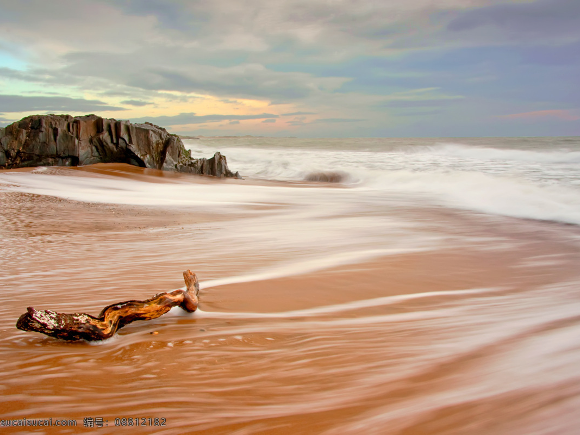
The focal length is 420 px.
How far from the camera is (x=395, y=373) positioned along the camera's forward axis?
6.48ft

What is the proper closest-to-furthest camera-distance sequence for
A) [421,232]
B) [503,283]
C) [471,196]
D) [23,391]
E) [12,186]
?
1. [23,391]
2. [503,283]
3. [421,232]
4. [12,186]
5. [471,196]

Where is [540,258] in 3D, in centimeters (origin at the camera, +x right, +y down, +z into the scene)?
(267, 43, 461)

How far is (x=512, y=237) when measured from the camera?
575 cm

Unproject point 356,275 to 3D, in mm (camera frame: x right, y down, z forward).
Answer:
(571, 496, 3653)

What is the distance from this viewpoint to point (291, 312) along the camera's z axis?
2.74 meters

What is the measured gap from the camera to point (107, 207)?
296 inches

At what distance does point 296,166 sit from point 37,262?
18158mm

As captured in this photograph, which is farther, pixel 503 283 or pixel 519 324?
pixel 503 283

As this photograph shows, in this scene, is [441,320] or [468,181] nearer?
[441,320]

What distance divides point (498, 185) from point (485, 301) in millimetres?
9912

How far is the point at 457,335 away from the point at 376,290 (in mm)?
900

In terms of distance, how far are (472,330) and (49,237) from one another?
468 cm

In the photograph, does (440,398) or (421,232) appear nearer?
(440,398)

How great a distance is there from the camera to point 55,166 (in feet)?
44.0

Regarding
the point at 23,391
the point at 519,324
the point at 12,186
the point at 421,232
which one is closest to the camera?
the point at 23,391

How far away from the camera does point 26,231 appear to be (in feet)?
17.2

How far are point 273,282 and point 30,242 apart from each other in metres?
3.09

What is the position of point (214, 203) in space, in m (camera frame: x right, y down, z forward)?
(-1.56, -0.30, 8.79)

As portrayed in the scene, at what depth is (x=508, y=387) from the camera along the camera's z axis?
1.85m

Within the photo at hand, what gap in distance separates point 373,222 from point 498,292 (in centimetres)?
343

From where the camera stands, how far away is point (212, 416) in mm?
1603

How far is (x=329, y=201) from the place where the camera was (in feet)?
31.8
